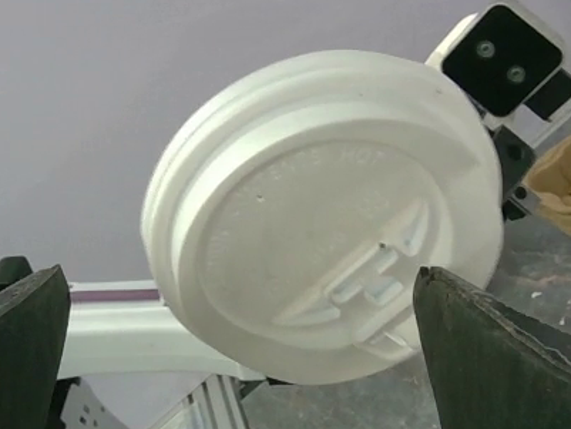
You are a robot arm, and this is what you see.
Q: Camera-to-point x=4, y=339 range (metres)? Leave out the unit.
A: 0.107
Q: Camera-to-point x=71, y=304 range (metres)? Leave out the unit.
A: 0.404
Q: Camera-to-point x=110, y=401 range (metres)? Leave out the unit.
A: 0.918
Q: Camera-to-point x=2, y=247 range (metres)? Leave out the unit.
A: 0.764
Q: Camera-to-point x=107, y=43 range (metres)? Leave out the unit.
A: 0.701
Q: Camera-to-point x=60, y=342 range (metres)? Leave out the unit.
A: 0.140
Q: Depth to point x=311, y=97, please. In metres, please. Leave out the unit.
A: 0.157
